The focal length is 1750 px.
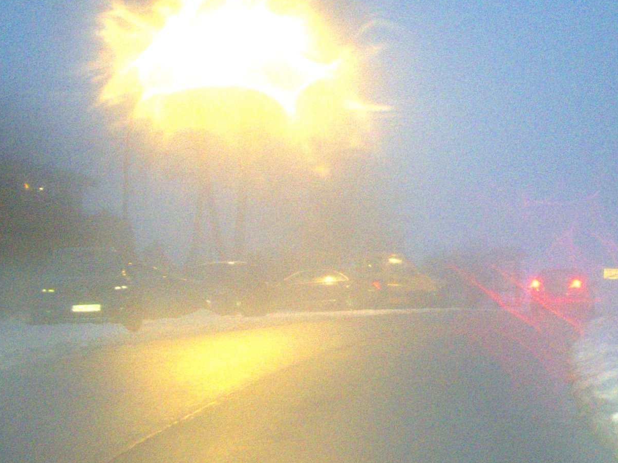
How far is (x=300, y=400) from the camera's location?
16.3 m

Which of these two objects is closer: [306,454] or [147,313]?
[306,454]

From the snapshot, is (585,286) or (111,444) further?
(585,286)

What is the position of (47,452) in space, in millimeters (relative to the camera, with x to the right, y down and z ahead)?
(-1839, 1548, 12424)

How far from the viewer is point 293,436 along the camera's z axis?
1338cm

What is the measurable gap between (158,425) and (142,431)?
45cm

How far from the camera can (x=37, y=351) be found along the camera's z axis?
2308 cm

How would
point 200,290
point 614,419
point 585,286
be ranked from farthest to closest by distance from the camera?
1. point 585,286
2. point 200,290
3. point 614,419

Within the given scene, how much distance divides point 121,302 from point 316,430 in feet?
59.5

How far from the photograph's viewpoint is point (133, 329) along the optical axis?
28.5 meters

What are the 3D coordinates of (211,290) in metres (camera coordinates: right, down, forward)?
(-2.15, 1.30, 38.91)

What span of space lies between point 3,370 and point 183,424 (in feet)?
21.7

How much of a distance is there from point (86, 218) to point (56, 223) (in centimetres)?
161

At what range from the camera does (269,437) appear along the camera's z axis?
534 inches

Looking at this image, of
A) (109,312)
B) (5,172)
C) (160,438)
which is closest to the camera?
(160,438)

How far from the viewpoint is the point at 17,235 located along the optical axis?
1553 inches

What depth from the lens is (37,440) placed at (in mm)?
13200

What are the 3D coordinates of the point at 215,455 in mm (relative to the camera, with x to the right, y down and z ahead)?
(-652, 1560, 12299)

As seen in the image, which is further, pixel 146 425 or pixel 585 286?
pixel 585 286

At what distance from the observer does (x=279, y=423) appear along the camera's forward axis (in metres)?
14.5

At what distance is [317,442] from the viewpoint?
13293mm

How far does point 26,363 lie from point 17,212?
61.6ft

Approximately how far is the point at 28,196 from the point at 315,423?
30.5 meters
